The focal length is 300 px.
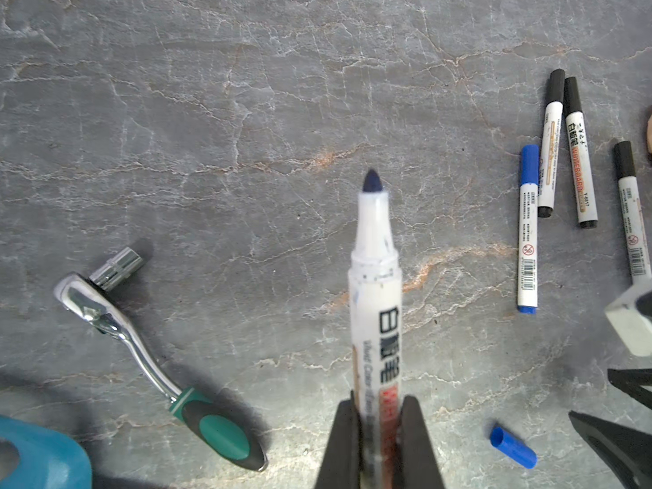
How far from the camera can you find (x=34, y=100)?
22.2 centimetres

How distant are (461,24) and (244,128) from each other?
0.712 ft

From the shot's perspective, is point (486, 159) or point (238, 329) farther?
point (486, 159)

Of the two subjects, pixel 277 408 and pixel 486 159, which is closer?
pixel 277 408

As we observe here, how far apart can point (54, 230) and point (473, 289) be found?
0.940ft

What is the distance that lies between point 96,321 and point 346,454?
0.18 metres

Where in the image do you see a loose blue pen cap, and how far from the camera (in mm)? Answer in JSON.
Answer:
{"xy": [512, 448], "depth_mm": 202}

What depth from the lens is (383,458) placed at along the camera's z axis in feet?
0.23

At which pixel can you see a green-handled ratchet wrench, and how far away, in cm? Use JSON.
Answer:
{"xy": [132, 336], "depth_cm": 19.1}

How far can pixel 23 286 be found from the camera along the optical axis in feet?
0.68

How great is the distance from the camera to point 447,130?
9.73 inches

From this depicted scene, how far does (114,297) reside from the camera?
8.20 inches

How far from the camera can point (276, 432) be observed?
0.20m

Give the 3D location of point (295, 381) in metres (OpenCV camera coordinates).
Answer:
(-0.019, 0.087, 0.209)

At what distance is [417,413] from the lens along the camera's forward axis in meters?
0.07

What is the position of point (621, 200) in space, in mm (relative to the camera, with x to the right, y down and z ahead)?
(286, -40, 251)

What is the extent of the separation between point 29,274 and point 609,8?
21.85 inches

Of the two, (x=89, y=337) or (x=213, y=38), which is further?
(x=213, y=38)

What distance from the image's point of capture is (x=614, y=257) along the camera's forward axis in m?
0.25

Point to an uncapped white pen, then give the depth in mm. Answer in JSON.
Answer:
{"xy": [375, 280], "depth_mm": 67}
